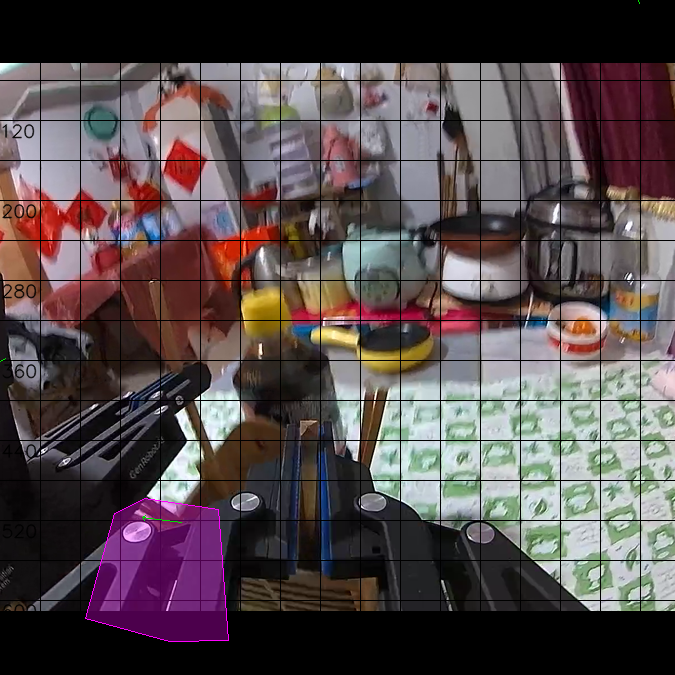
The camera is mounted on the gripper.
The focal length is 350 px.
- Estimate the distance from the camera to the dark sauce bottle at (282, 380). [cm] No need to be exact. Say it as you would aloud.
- Twenty-three centimetres.
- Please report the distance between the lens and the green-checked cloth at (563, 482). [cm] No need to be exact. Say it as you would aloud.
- Thirty-one centimetres.
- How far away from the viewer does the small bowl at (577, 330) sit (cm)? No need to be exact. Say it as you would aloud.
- Fifty-one centimetres.
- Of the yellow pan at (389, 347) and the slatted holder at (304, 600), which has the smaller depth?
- The slatted holder.
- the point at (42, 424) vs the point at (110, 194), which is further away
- The point at (110, 194).
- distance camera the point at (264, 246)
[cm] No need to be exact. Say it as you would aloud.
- One hundred two centimetres.
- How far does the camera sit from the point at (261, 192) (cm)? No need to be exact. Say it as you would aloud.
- One hundred ninety-five centimetres.
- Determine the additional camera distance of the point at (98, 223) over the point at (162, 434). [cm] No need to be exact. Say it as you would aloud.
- Two hundred four centimetres.
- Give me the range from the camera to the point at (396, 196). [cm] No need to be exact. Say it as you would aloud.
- Two hundred twenty-two centimetres.
